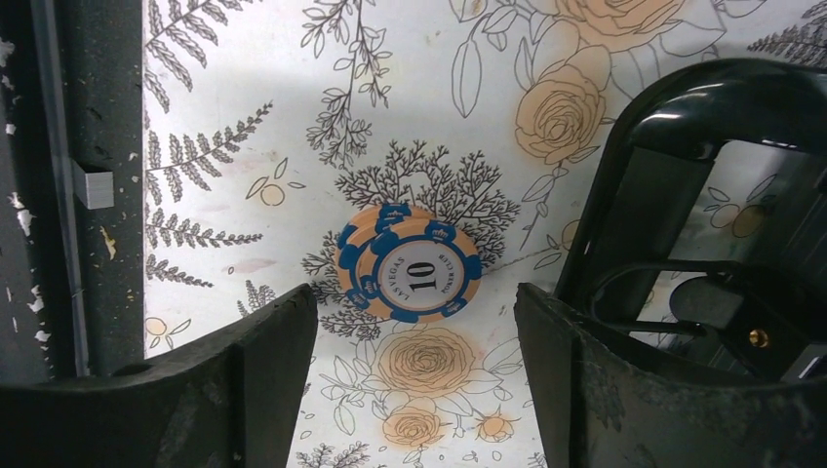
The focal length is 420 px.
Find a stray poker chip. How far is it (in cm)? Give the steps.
Pixel: (420, 265)
Endpoints: (359, 257), (479, 284)
Size in the image = √((479 − 359)² + (284 − 257)²) = 123 px
Actual size ≈ 4.1 cm
Distance = focal length × actual size ÷ size in the image = 420 × 4.1 ÷ 123 = 14.0 cm
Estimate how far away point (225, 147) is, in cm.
12.3
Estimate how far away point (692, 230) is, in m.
0.147
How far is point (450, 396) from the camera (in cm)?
18.3
